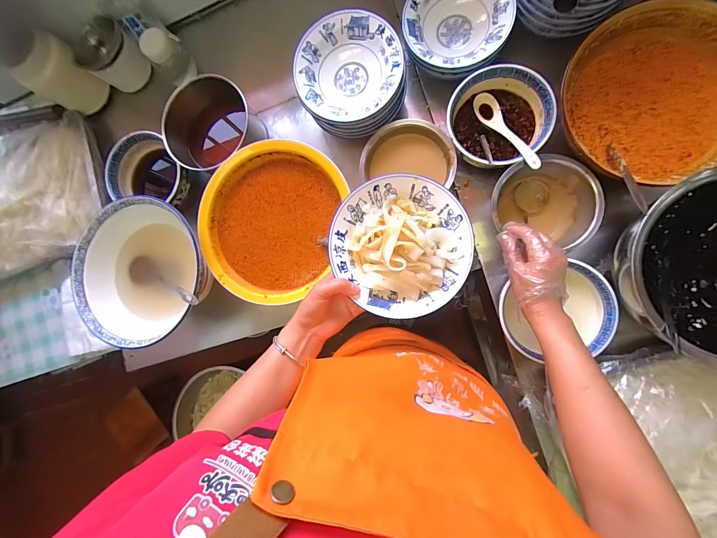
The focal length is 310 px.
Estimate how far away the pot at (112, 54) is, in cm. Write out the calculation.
Edge pixels: (81, 31), (150, 78)
Real size ≈ 19.6 cm
Apparent size = √((150 − 81)² + (78 − 31)²) = 83 px
Distance = focal length × real size / apparent size = 310 × 19.6 / 83 = 73.2 cm
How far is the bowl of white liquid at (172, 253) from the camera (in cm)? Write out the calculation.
Edge pixels: (139, 195), (139, 349)
Real size ≈ 32.5 cm
Apparent size = 349 − 195 = 154 px
Distance = focal length × real size / apparent size = 310 × 32.5 / 154 = 65.4 cm
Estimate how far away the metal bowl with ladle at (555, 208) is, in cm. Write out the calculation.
Edge pixels: (490, 202), (605, 202)
Real size ≈ 21.2 cm
Apparent size = 605 − 490 = 115 px
Distance = focal length × real size / apparent size = 310 × 21.2 / 115 = 57.1 cm
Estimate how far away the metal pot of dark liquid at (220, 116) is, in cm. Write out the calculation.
Edge pixels: (165, 147), (245, 98)
Real size ≈ 21.0 cm
Apparent size = √((245 − 165)² + (147 − 98)²) = 94 px
Distance = focal length × real size / apparent size = 310 × 21.0 / 94 = 69.3 cm
